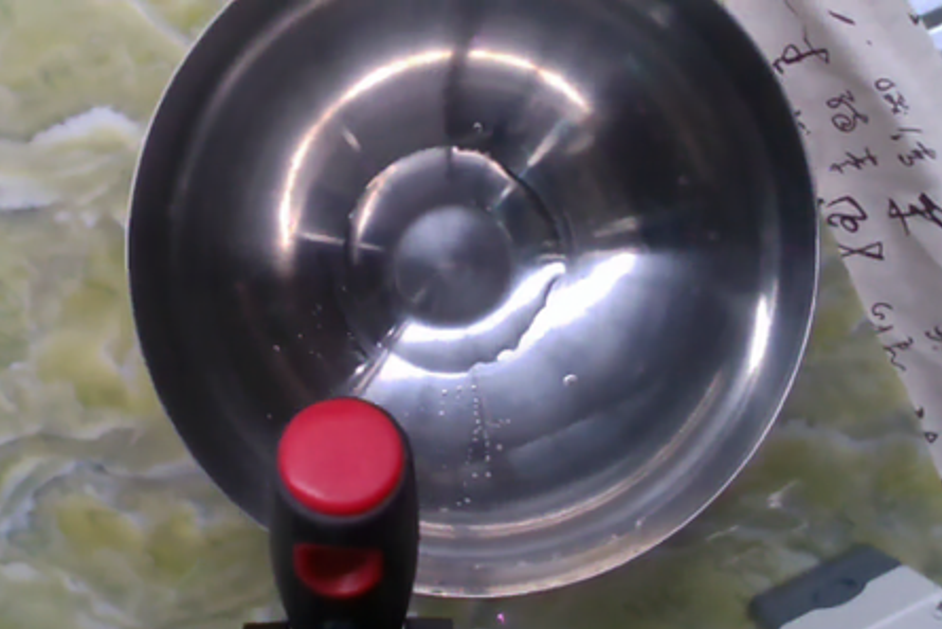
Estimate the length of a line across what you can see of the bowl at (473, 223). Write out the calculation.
Real span ≈ 27.5 cm
Edges: (134, 297), (813, 297)
Span in the image = 813 − 134 = 679 px
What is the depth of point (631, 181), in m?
0.444
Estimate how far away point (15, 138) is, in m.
0.518
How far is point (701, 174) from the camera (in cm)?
41.5
